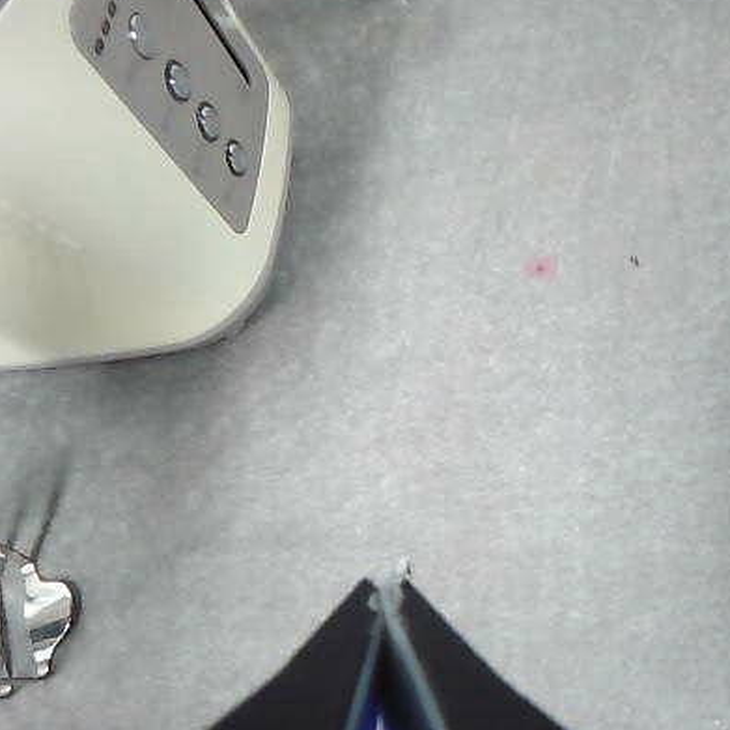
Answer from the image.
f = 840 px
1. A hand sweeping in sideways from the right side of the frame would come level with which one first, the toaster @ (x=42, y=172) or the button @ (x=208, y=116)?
the button
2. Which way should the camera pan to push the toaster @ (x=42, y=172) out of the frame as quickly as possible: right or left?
right
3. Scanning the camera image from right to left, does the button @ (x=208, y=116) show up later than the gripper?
yes
